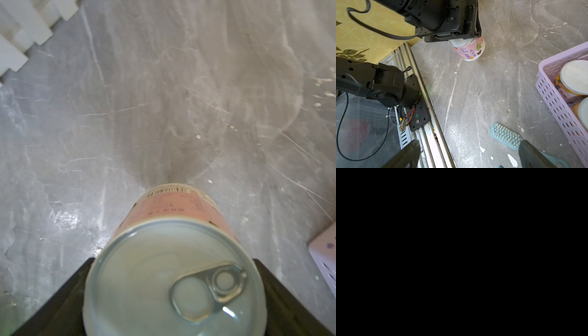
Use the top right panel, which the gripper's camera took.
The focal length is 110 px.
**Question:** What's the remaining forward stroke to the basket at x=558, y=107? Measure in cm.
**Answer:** 10.9 cm

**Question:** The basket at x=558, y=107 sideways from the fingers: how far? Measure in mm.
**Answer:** Right 181 mm

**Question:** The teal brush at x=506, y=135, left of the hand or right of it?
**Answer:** Right

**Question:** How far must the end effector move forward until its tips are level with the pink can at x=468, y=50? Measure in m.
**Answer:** 0.202 m

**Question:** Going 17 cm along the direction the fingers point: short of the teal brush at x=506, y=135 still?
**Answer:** No

